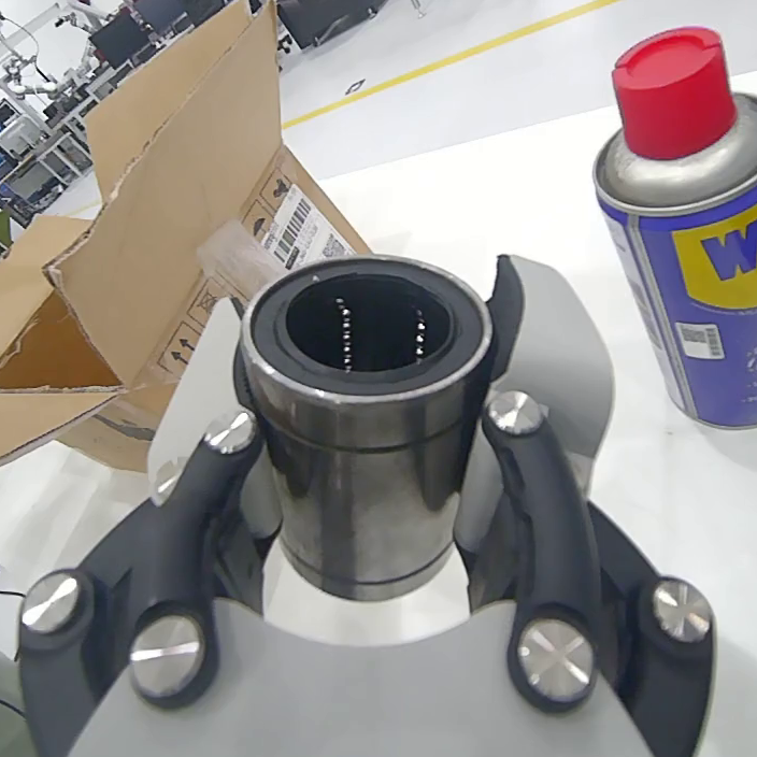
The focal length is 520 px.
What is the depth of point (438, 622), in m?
0.282
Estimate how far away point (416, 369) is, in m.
0.091
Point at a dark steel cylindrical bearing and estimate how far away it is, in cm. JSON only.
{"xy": [361, 422], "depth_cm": 8.8}
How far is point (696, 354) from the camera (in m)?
0.219
